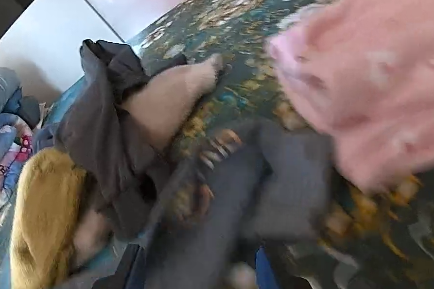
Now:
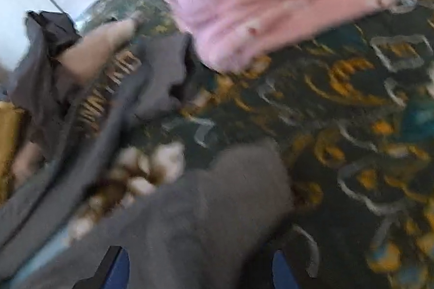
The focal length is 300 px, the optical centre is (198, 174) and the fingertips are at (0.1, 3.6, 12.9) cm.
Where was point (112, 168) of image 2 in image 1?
out of view
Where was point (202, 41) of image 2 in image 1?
[347, 150]
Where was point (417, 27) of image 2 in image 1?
out of view
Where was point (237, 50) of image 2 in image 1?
[389, 169]
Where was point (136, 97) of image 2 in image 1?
[252, 203]
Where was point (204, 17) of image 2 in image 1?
[352, 117]
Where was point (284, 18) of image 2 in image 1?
out of view
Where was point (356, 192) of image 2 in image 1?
out of view
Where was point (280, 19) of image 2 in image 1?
out of view
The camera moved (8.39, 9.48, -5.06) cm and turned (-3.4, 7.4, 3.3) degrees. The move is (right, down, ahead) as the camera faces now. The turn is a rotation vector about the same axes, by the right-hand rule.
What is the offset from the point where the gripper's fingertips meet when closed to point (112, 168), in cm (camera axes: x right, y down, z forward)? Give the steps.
Same point in image 1: out of view, so can't triangulate
Depth ≈ 31.7 cm
Right of the camera ≈ -9.3 cm
Down from the camera ≈ -0.7 cm
Offset = (right, down, depth) − fingertips = (-9.3, -0.7, 31.7) − (0.1, 3.6, 12.9) = (-9.4, -4.3, 18.8) cm
Would closing now pinch that exact spot? no
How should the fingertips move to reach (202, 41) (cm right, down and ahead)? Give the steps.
Same point in image 1: (347, 150)
Lens distortion: too large to triangulate
Depth ≈ 27.8 cm
Right of the camera ≈ 0.4 cm
Down from the camera ≈ -13.3 cm
Offset = (right, down, depth) − fingertips = (0.4, -13.3, 27.8) − (0.1, 3.6, 12.9) = (0.3, -16.9, 14.9) cm
Would closing now pinch that exact spot? no
